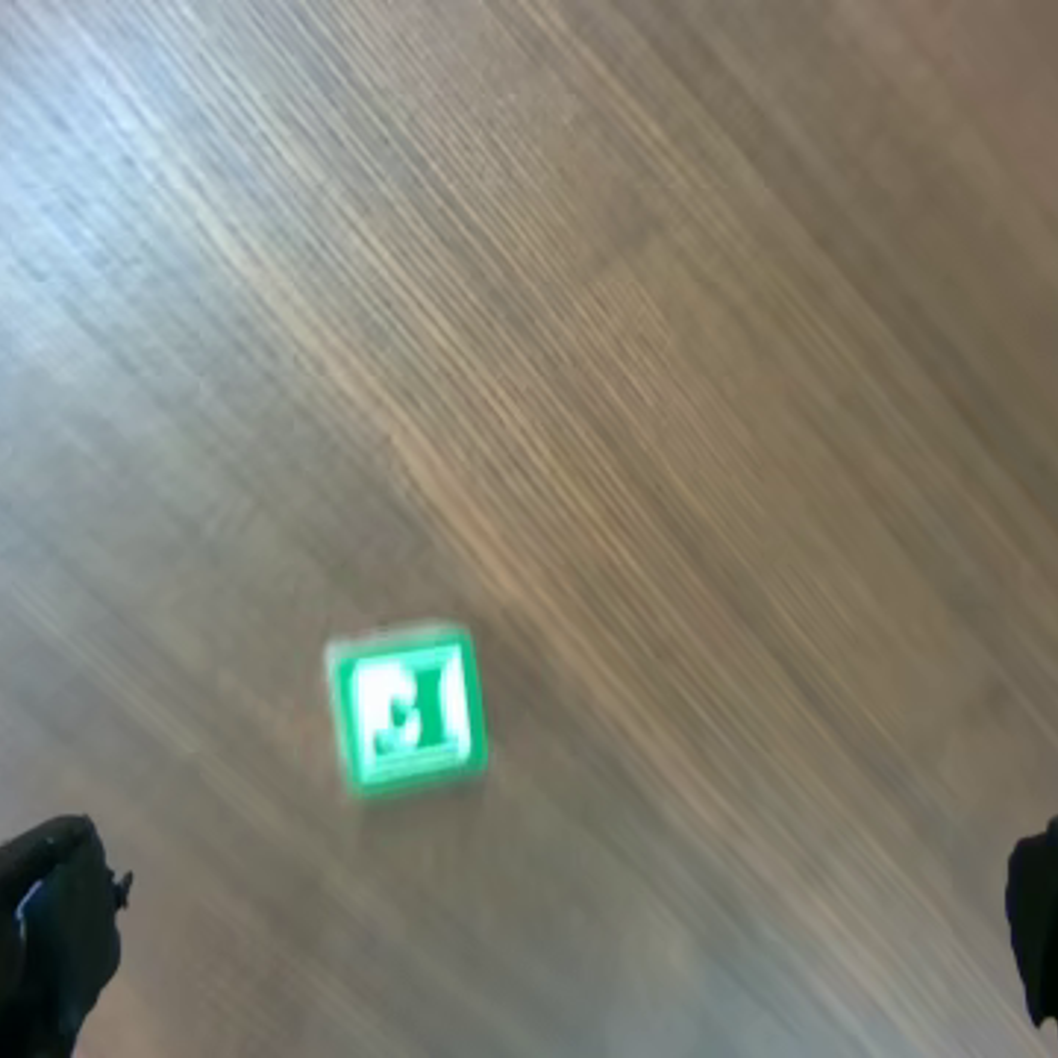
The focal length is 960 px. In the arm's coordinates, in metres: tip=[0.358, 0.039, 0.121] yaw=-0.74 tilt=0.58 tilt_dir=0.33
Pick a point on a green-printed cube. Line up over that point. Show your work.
Green-printed cube: at (404, 674)
Spot straight below the gripper: (418, 714)
Gap right in the picture ≈ -0.002 m
Gap up in the picture ≈ 0.009 m
Picture right, in the arm's axes = (cos(yaw), sin(yaw)) = (cos(-0.74), sin(-0.74)) = (0.738, -0.674)
Picture up, in the arm's axes = (-sin(yaw), cos(yaw)) = (0.674, 0.738)
Move = gap right · picture right + gap up · picture up = -0.002 · (0.738, -0.674) + 0.009 · (0.674, 0.738) = (0.005, 0.008) m
Goal = tip + move = (0.358, 0.039) + (0.005, 0.008) = (0.363, 0.047) m
Length of the move = √(0.005² + 0.008²) = 0.009 m
Lined up before the move (within 0.02 m)? 0.009 < 0.02, so yes
